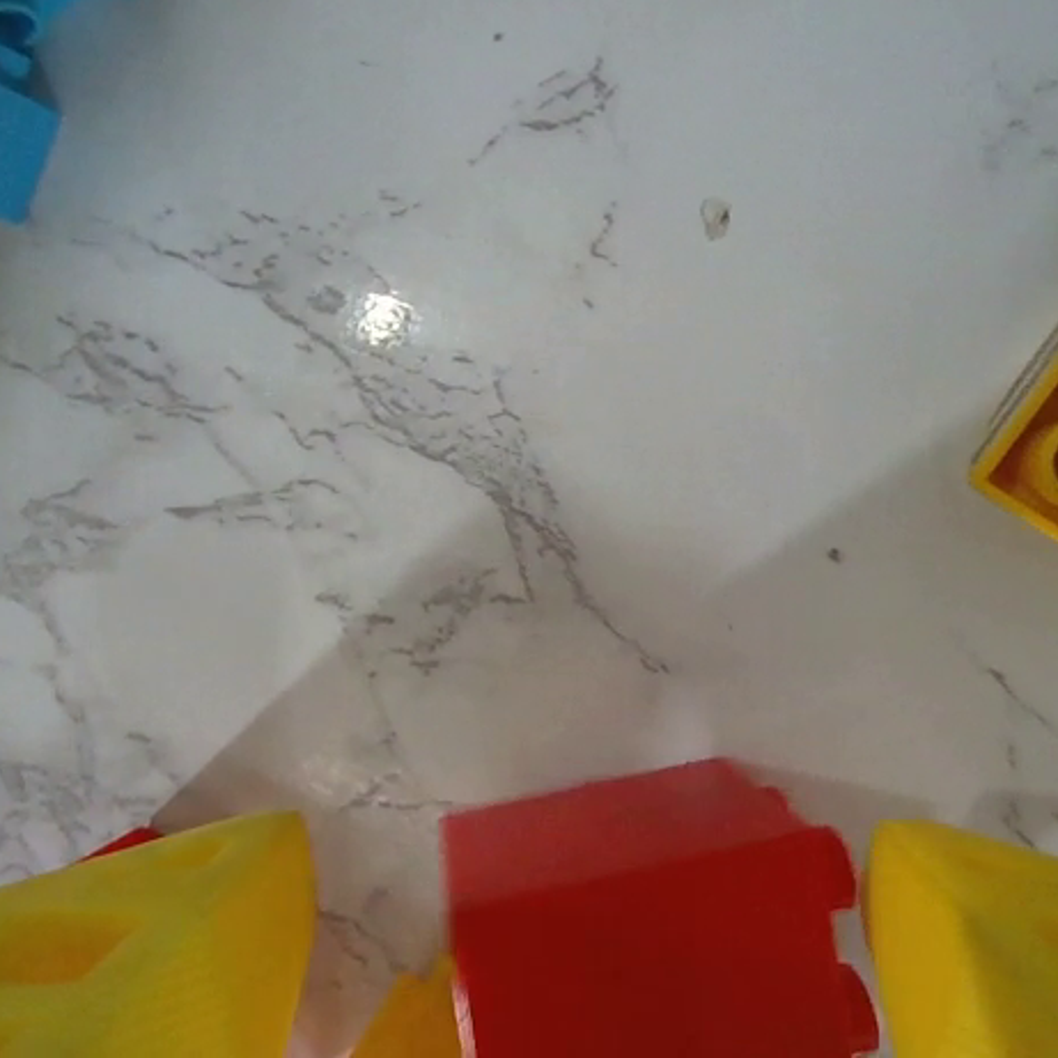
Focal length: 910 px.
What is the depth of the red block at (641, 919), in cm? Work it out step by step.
Physical size ≈ 4.1 cm
Endpoints: (453, 935), (851, 902)
Size in pixels = √((851 − 453)² + (935 − 902)²) = 399 px
Depth = focal length × physical size / size in pixels = 910 × 4.1 / 399 = 9.4 cm
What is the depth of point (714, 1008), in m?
0.09
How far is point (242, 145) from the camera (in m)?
0.14
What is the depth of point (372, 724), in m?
0.13
